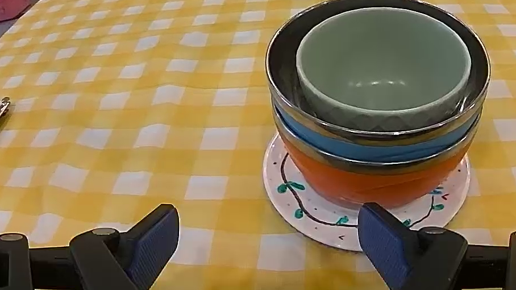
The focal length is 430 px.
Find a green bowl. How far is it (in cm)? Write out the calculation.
Pixel: (384, 68)
Opposite edges: (296, 68), (470, 68)
Size in the image = 470 - 296 = 174 px
Physical size ≈ 8.2 cm
Distance = focal length · physical size / size in the image = 430 · 8.2 / 174 = 20.3 cm
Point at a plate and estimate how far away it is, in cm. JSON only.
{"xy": [321, 219], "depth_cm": 25.3}
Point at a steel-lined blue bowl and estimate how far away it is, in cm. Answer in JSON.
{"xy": [365, 153], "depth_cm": 18.0}
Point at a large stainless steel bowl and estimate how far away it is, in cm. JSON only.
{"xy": [283, 78], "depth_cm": 20.0}
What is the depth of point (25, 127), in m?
0.390
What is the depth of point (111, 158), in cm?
34.0
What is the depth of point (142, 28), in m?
0.523
